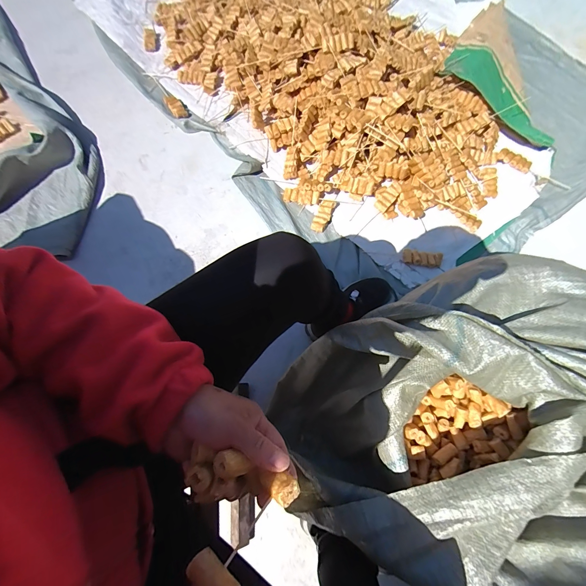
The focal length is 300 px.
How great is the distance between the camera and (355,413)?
56.5 cm

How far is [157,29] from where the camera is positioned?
1215mm

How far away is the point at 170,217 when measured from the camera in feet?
3.058

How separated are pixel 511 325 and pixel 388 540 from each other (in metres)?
0.390

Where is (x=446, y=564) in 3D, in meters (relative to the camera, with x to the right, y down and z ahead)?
(0.205, 0.363, 0.394)

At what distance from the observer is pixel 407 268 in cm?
83.3

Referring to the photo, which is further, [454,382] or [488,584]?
[454,382]

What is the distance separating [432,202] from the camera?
86.2cm

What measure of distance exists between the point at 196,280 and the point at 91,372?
0.179m

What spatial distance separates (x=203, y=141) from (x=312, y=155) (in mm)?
404

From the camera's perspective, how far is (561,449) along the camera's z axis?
1.291ft

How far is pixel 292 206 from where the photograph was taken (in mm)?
911

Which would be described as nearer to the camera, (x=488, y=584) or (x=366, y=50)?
(x=488, y=584)

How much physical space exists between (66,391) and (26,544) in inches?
5.37

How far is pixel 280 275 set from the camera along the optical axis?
0.358 metres

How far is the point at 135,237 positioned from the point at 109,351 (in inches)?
29.85

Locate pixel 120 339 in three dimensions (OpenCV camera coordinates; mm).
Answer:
(-158, 42, 271)

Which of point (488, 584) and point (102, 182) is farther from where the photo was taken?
point (102, 182)

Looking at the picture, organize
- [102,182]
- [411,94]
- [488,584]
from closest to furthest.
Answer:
[488,584]
[411,94]
[102,182]

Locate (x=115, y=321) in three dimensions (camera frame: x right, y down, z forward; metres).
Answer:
(-0.169, 0.027, 0.280)

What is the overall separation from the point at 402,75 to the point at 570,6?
1.073 metres

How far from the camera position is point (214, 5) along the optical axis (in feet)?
3.973

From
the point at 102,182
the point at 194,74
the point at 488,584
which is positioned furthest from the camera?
the point at 194,74
